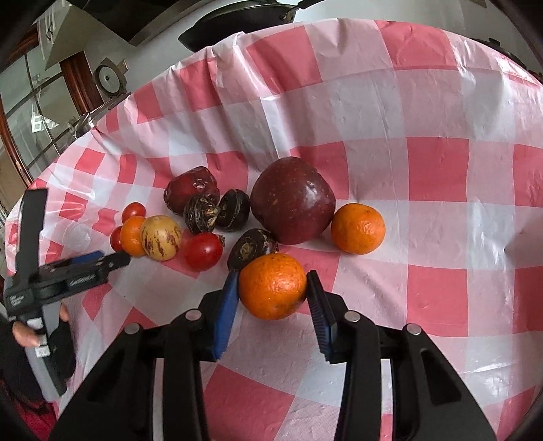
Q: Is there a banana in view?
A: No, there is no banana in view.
Q: Depth to the bumpy round orange at (272, 286), please. In centimetres, please. Just the number.
A: 10
Q: How far would I have to move to get from the bumpy round orange at (272, 286) to the surface at (229, 68) in a straight line (centimetres)? Just the number.
A: 18
Q: Which one is less deep in the scene, the surface at (366, 136) or the surface at (420, 328)?
A: surface at (420, 328)
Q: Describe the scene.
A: Several round fruits and vegetables, in orange, red, yellowish and dark colors, are grouped on a red and white checkered cloth. A black gripper reaches in from the bottom around an orange fruit, and another black gripper is visible at the left. A dark pan is partly visible at the top.
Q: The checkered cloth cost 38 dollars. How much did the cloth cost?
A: The cloth cost 38 dollars.
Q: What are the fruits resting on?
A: They are resting on a red and white checkered cloth.
Q: The surface at (297, 75) from the surface at (420, 328), distance (centimetres)? Just the number.
A: 18
